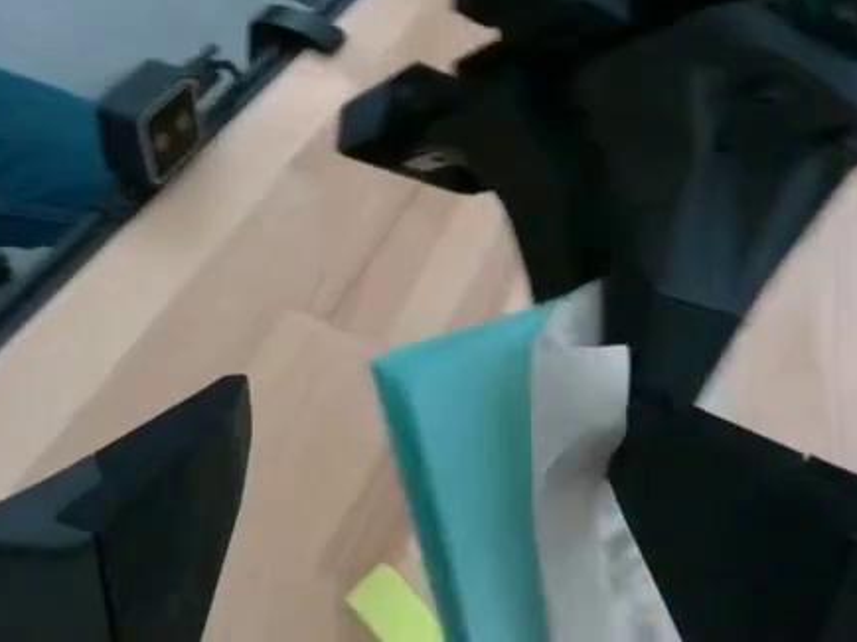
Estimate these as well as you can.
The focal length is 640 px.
fingertips to the yellow eraser seen at (386, 603):
left 1mm, down 132mm and forward 82mm
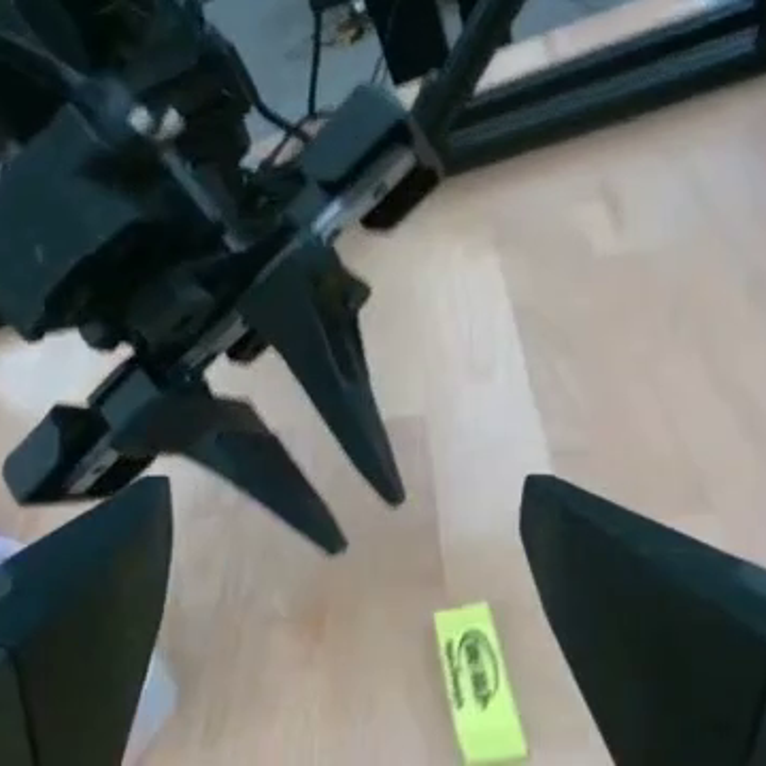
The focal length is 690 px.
fingertips to the small yellow eraser seen at (484, 709):
right 52mm, down 114mm and forward 73mm
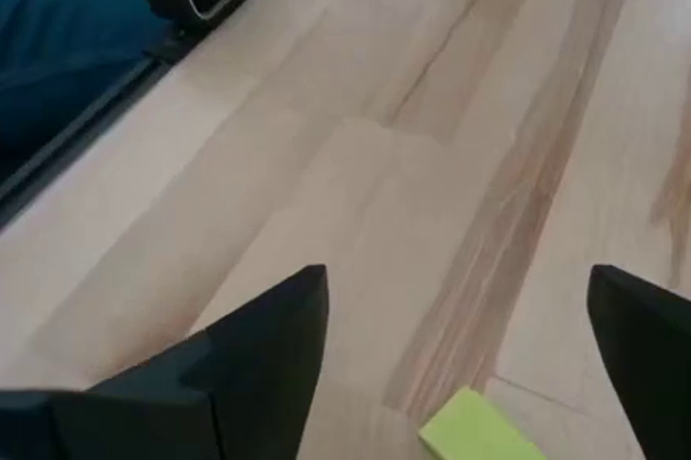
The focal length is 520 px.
fingertips to the tiny yellow eraser seen at (471, 435):
right 7mm, down 56mm and forward 15mm
